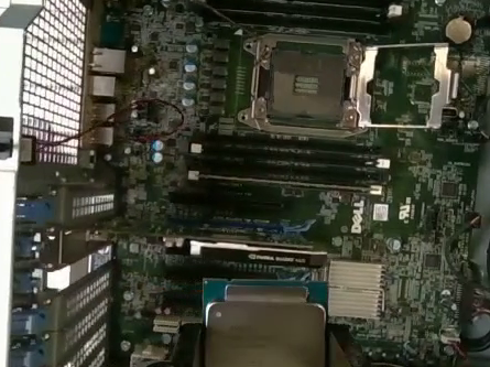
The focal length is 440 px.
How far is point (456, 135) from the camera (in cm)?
34.3
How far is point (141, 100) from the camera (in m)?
0.340
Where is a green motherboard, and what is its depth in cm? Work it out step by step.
Pixel: (331, 187)
Opposite edges: (107, 160), (475, 176)
Size in pixels = √((475 - 107)² + (176 - 160)²) = 368 px
Physical size ≈ 29.4 cm
Distance from the camera = focal length × physical size / size in pixels = 440 × 29.4 / 368 = 35.2 cm
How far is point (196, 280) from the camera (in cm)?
35.2
